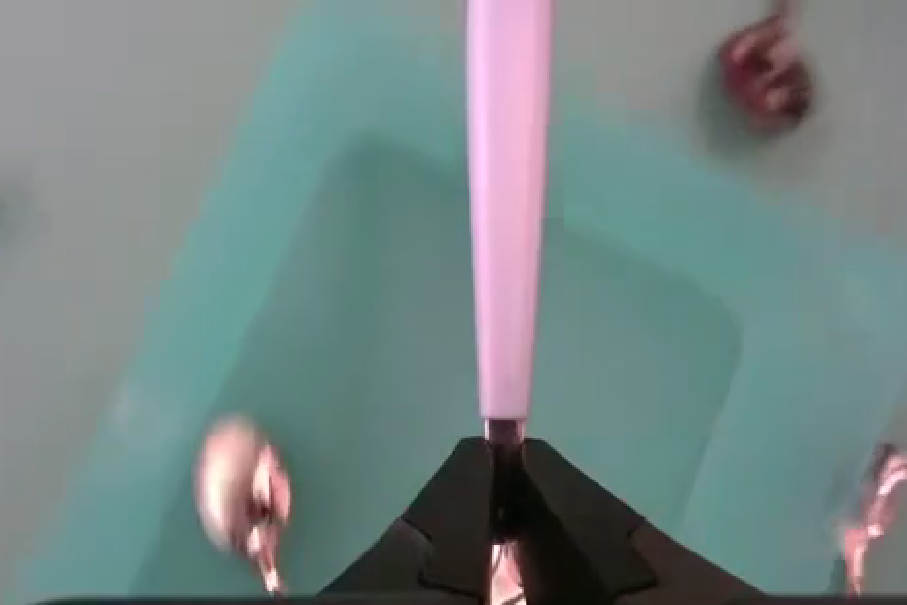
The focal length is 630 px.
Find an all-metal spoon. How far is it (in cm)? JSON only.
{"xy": [242, 495], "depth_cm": 20.1}
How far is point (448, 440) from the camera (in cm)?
21.9
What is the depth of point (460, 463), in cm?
9.3
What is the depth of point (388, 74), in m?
0.222
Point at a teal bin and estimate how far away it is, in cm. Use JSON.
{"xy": [732, 318], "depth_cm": 23.5}
